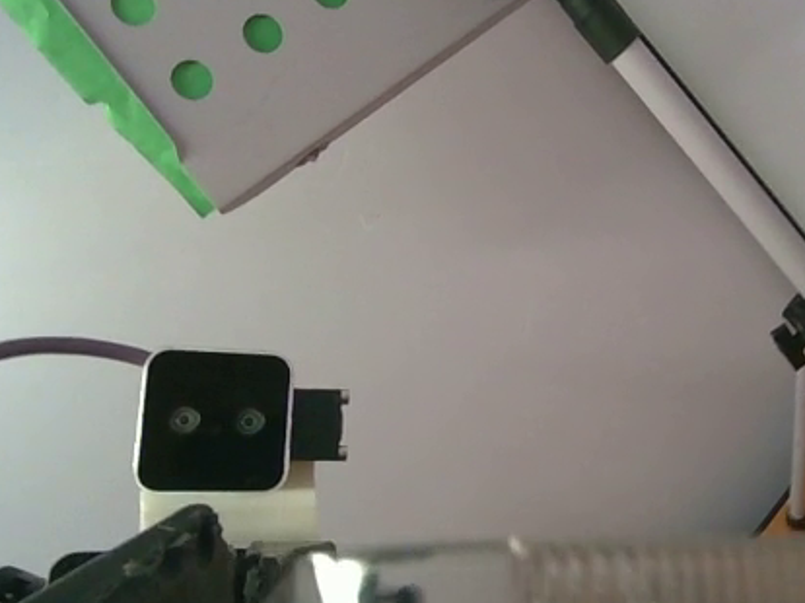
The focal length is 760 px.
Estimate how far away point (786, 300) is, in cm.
83.9
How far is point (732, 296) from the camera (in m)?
0.82
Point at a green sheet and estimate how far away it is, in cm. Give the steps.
Pixel: (61, 8)
Edge pixels: (27, 36), (64, 5)
Apparent span = sqrt((64 - 27)**2 + (36 - 5)**2) = 48 px
Actual span ~ 2.3 cm
Distance = focal length * actual span / apparent span = 760 * 2.3 / 48 = 36.4 cm
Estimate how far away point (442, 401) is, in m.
0.71
